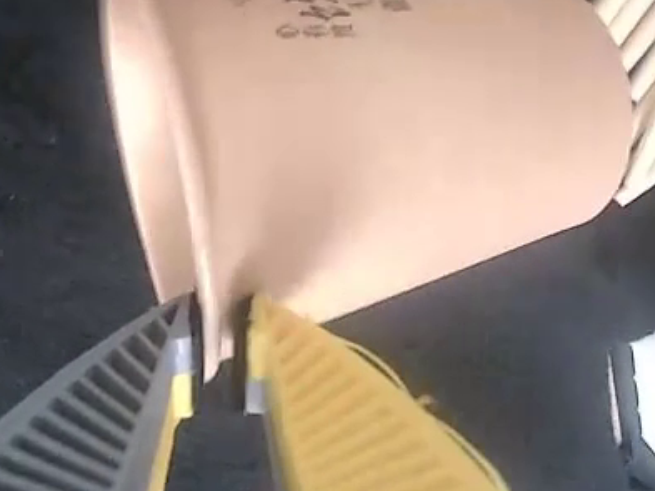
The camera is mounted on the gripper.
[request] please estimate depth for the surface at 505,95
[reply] I'd estimate 5.8 in.
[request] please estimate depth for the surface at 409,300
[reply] I'd estimate 8.4 in.
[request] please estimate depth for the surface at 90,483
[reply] I'd estimate 3.5 in.
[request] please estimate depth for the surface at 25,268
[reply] I'd estimate 7.3 in.
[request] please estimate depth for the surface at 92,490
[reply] I'd estimate 3.4 in.
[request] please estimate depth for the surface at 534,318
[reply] I'd estimate 8.8 in.
